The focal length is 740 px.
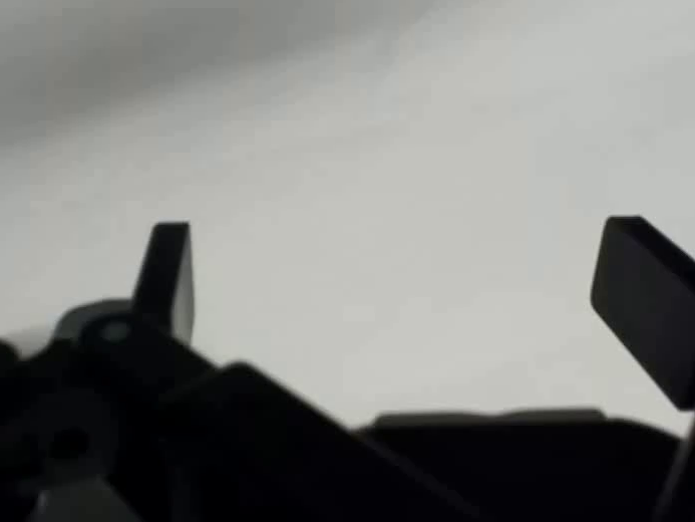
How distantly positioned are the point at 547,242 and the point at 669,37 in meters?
0.119

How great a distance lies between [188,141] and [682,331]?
222 mm

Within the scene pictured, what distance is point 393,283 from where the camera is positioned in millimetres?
333

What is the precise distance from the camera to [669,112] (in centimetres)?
36.7

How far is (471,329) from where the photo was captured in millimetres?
345

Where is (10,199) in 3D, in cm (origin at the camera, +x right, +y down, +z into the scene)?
(-13.5, -2.5, 28.4)

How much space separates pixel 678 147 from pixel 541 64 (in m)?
0.081

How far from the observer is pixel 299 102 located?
1.050ft

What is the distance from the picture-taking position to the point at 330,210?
32.2 cm

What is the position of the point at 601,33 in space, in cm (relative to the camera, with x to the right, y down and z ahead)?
(12.0, -10.9, 35.7)

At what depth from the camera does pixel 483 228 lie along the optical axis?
0.344 m

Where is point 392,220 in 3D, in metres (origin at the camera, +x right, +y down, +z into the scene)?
(0.020, -0.018, 0.330)

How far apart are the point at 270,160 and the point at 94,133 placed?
0.074 meters

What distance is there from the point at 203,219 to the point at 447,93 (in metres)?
0.125

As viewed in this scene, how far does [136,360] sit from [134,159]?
0.214 m

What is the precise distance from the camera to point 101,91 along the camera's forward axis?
29.5 centimetres

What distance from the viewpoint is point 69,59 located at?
292 mm

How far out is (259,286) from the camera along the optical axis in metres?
0.319
